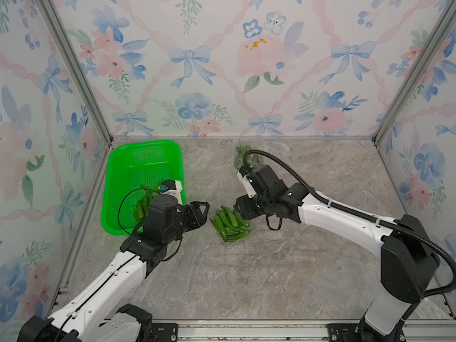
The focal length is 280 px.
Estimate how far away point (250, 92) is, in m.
1.09
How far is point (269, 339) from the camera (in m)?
0.77
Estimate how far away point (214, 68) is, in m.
1.01
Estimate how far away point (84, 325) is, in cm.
43.2
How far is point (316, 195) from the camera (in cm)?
58.9
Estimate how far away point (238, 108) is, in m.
1.15
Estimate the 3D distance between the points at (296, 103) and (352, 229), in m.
0.72
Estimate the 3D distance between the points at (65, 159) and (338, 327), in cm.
99.4
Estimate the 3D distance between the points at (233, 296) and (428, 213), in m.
0.71
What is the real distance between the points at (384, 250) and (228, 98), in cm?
80.7
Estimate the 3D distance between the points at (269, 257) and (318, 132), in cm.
63.0
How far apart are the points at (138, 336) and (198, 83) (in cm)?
81.7
